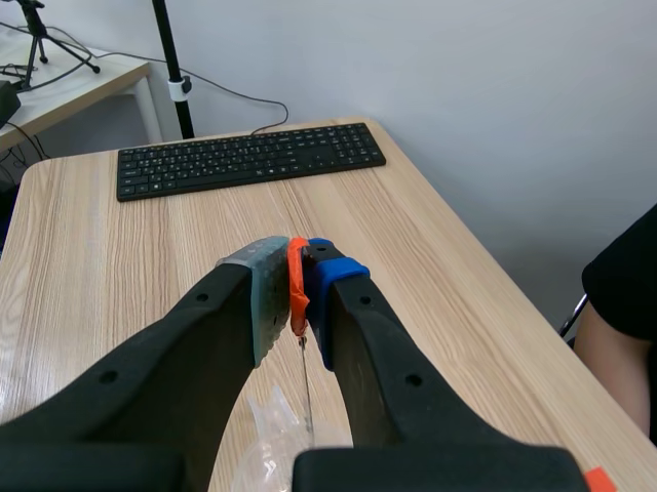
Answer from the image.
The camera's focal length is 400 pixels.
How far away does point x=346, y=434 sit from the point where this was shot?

about 36.9cm

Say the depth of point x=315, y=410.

about 38.3cm

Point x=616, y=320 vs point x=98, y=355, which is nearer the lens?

point x=98, y=355

